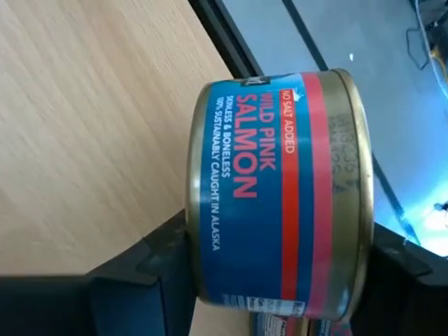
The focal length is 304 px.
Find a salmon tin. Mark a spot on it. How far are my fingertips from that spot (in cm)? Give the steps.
Where the fingertips would meet: at (263, 218), depth ~ 10.9 cm
Salmon tin: at (280, 191), depth ~ 7.1 cm
Ahead = object depth - fingertip depth = 7.1 - 10.9 = -3.8 cm
Right of the fingertips ~ 0.0 cm
Down from the fingertips ~ -1.3 cm
Straight-line distance = sqrt(ahead**2 + right**2 + down**2) = sqrt((-3.8)**2 + 0.0**2 + (-1.3)**2) = 4.0 cm
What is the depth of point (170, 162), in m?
0.152
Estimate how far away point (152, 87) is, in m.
0.153
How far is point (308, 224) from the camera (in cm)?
7.0
